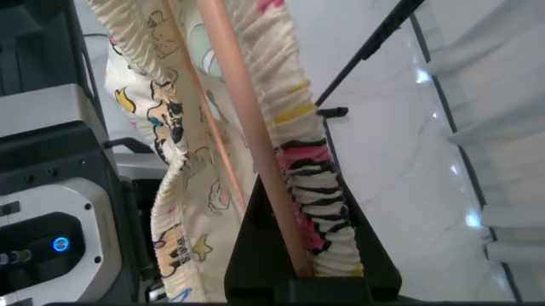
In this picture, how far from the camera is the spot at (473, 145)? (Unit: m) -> 1.32
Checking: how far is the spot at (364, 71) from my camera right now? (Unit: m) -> 1.40
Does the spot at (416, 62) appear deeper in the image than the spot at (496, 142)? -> yes
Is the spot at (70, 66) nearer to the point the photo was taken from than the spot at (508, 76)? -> yes
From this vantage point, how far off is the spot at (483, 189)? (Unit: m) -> 1.31
